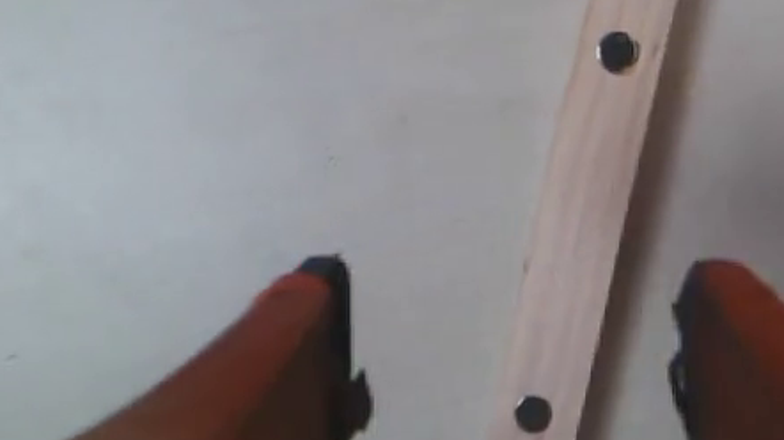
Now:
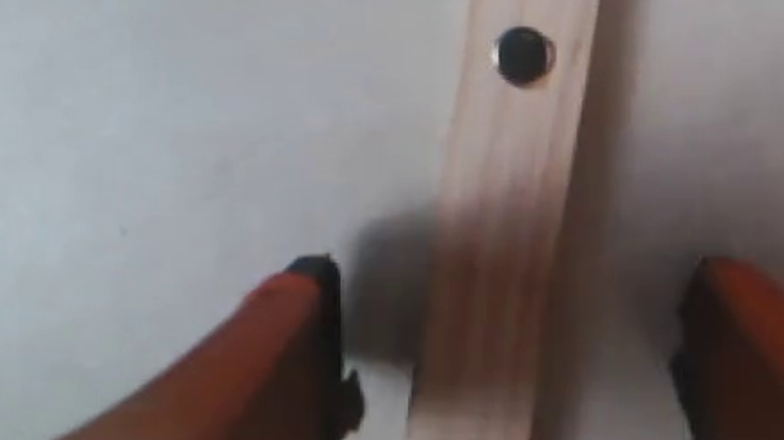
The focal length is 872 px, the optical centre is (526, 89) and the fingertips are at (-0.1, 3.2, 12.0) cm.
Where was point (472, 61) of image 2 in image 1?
[582, 52]
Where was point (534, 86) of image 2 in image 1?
[623, 73]
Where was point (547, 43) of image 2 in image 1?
[635, 44]
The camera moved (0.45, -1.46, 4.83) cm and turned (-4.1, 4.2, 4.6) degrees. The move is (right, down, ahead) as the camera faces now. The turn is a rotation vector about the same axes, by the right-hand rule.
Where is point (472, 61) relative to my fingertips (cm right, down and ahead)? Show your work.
In image 1: (582, 52)
Lens distortion: small
Corrected for the turn = (582, 52) rotated by (4.1, -4.2, -4.6) degrees = (513, -12)
Shift in y = -12 - 61 = -73 px
Pixels from centre = -12 - 89 = -101 px
Depth = (focal length × move down - pixels from centre × move ahead) / shift = (872 × (-1.46) - (-101) × 4.83) / (-73) = (-1273.12 - (-487.83)) / (-73) = -785.29 / (-73) = 10.8 cm
Right of the camera = (x - centre x) × depth / focal length = (472 - 526) × 10.8 / 872 = -0.7 cm
Down from the camera = (y - centre y) × depth / focal length = (61 - 89) × 10.8 / 872 = -0.3 cm
Offset = (right, down, depth) - fingertips = (-0.7, -0.3, 10.8) - (-0.1, 3.2, 12.0) = (-0.6, -3.5, -1.2) cm
Between the fingers? no
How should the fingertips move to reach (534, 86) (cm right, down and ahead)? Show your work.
In image 1: (623, 73)
Lens distortion: small
Corrected for the turn = (623, 73) rotated by (4.1, -4.2, -4.6) degrees = (555, 6)
Shift in y = 6 - 86 = -80 px
Pixels from centre = 6 - 89 = -83 px
Depth = (focal length × move down - pixels from centre × move ahead) / shift = (872 × (-1.46) - (-83) × 4.83) / (-80) = (-1273.12 - (-400.89)) / (-80) = -872.23 / (-80) = 10.9 cm
Right of the camera = (x - centre x) × depth / focal length = (534 - 526) × 10.9 / 872 = 0.1 cm
Down from the camera = (y - centre y) × depth / focal length = (86 - 89) × 10.9 / 872 = 0.0 cm
Offset = (right, down, depth) - fingertips = (0.1, 0.0, 10.9) - (-0.1, 3.2, 12.0) = (0.2, -3.2, -1.1) cm
Between the fingers? no
